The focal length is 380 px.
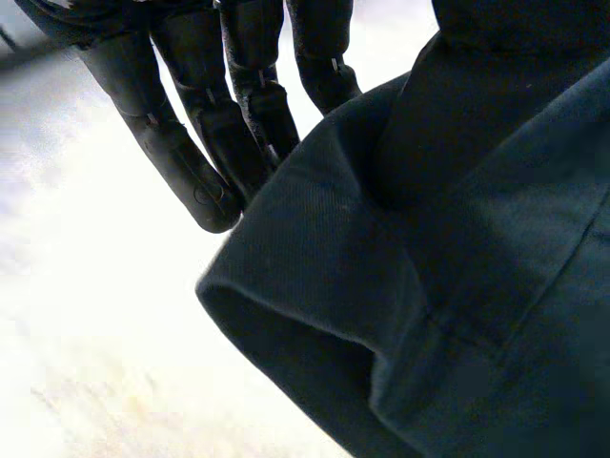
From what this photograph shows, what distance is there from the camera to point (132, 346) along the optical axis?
0.55 meters

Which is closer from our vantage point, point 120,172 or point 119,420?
point 119,420

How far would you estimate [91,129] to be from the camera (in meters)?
0.82

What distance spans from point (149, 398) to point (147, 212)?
0.33 metres

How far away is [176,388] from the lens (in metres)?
0.51

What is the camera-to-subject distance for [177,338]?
21.80 inches

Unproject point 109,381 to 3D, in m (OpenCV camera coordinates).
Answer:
(-0.278, 0.211, 0.525)

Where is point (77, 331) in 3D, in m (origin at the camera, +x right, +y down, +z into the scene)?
(-0.349, 0.152, 0.568)

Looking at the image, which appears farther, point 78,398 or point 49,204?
point 49,204

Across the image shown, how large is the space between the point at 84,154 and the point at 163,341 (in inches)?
18.42

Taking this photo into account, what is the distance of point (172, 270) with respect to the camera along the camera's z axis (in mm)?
619

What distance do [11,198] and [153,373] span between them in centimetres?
48.4

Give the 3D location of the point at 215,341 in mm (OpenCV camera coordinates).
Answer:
(-132, 160, 548)

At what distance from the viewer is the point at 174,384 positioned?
517 millimetres

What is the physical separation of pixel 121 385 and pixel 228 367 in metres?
0.15

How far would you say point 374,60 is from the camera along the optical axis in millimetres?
838

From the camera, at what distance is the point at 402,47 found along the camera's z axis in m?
0.86

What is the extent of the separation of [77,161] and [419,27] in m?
0.83

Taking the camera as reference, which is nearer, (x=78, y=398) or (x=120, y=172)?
(x=78, y=398)

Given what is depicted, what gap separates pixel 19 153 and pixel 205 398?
0.68 m

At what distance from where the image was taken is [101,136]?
0.80 m
